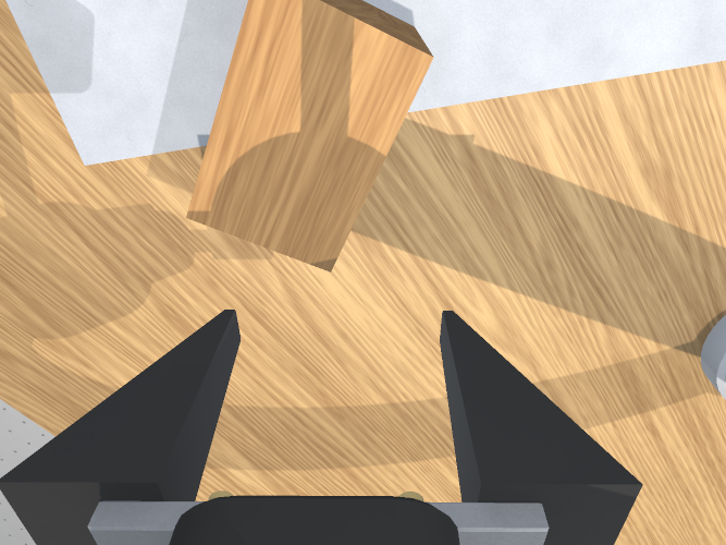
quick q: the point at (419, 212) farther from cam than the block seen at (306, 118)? Yes
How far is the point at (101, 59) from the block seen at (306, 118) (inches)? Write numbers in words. Five inches
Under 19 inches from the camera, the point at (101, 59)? Yes
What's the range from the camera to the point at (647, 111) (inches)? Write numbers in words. Ten inches
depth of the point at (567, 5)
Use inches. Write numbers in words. Nine inches
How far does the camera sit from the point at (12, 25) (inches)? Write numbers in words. Nine inches
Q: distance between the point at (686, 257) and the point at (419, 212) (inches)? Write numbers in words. Six inches
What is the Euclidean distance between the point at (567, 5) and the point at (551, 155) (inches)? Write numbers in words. Three inches
